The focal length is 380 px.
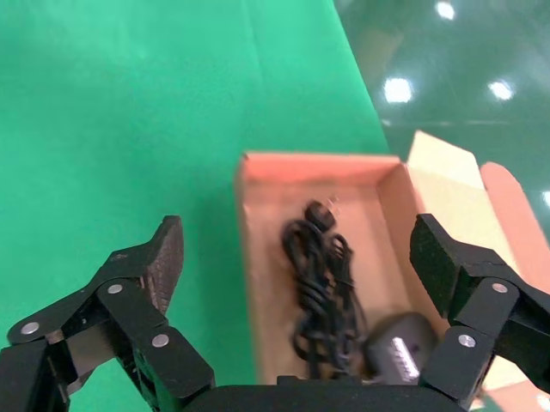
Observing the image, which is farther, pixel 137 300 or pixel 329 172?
pixel 329 172

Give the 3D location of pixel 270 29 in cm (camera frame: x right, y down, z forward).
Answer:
(-0.6, -23.3, 49.5)

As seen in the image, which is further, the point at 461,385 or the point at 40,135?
the point at 40,135

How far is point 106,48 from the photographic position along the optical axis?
0.406m

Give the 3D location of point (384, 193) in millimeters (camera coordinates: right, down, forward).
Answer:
(112, -13, 385)

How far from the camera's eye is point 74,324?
93 mm

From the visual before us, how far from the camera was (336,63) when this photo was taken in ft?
1.642

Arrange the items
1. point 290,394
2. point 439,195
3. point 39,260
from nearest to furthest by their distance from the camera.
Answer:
point 290,394
point 39,260
point 439,195

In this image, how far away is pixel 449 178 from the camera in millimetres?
419

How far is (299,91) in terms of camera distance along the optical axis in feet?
1.502

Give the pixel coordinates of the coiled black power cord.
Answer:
(320,273)

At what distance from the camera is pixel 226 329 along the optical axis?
308mm

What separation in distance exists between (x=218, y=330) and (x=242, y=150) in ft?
0.605

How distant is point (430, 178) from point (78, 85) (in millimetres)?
378

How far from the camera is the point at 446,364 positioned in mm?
75

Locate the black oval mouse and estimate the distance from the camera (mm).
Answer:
(400, 350), 305 mm

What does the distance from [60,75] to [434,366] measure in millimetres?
422

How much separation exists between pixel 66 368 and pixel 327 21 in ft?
1.820

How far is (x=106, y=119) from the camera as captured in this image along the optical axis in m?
0.368
